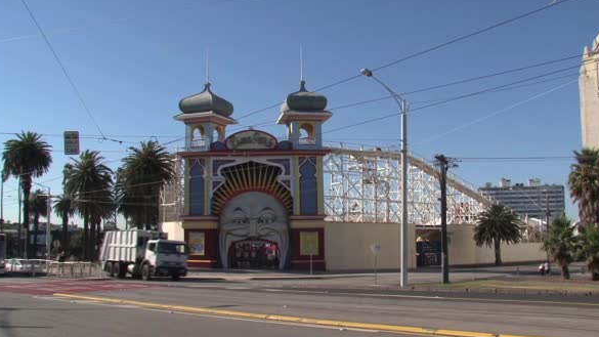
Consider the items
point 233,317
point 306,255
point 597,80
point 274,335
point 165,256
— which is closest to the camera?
point 274,335

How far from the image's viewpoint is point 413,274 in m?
47.3

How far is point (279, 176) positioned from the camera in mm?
50154

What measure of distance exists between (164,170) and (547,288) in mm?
35692

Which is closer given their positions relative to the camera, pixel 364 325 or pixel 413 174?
pixel 364 325

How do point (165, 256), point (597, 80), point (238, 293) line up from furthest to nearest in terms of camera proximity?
1. point (597, 80)
2. point (165, 256)
3. point (238, 293)

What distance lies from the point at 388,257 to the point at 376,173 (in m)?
9.84

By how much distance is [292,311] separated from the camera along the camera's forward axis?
56.5 ft

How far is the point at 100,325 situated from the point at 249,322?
3.49m

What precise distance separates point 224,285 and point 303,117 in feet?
68.0

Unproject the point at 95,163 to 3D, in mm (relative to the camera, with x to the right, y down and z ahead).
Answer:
(-19307, -485, 56921)

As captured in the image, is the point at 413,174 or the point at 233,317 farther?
the point at 413,174

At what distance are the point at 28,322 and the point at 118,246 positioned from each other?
26.1 m

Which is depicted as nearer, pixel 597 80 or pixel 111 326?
pixel 111 326

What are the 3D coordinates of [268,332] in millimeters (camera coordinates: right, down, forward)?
(-657, 3504, 12848)

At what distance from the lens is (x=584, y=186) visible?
45.1 metres

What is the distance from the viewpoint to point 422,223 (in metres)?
65.3

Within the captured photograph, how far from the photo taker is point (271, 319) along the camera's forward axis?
1522 centimetres

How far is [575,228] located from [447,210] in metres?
28.9

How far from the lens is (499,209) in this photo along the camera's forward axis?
62.0 metres

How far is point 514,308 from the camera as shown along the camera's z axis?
18.2 metres

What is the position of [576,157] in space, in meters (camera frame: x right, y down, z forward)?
(21.13, -0.86, 45.77)

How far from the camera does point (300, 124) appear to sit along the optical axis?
2022 inches
